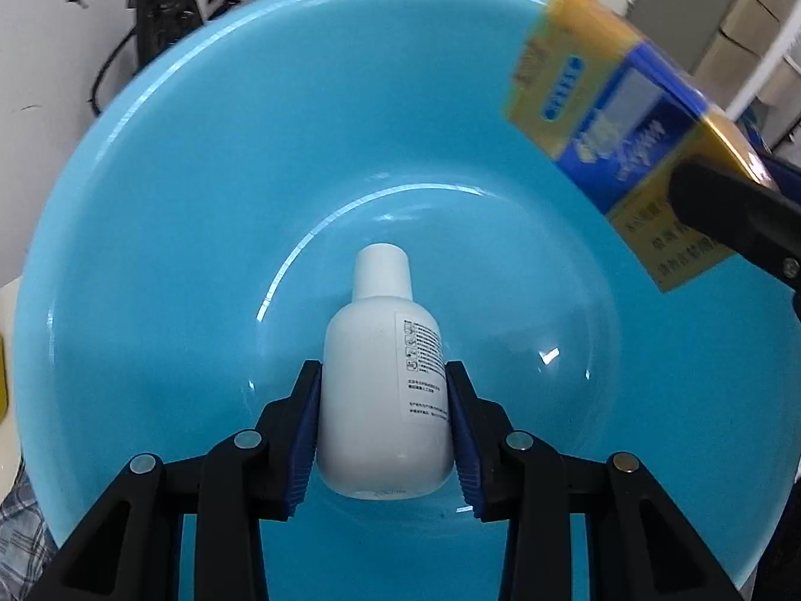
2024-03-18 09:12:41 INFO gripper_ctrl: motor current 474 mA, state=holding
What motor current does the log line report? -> The log line reports a motor current of 474 mA.
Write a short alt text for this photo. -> A black gripper closes around a white bottle over a round blue basin, with a yellow and blue box at the upper right.
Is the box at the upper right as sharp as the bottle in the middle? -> No, the box looks blurrier than the bottle.
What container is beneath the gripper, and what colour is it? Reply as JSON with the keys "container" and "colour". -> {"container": "basin", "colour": "blue"}
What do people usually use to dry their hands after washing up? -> A towel
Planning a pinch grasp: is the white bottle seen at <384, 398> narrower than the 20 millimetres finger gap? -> no
